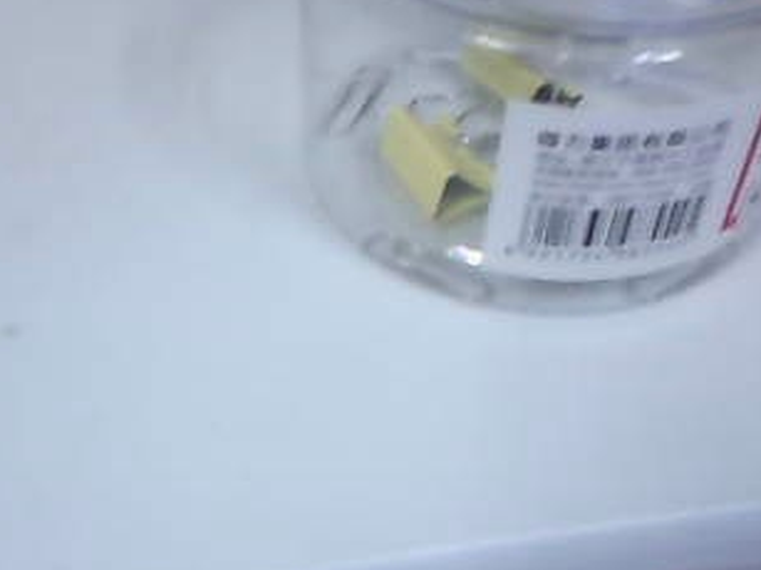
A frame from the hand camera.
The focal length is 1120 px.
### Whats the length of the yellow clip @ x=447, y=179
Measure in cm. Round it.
2 cm

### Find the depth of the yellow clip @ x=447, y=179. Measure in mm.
201 mm

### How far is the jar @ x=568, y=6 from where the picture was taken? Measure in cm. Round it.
17 cm

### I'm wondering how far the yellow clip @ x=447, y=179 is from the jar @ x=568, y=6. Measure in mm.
38 mm

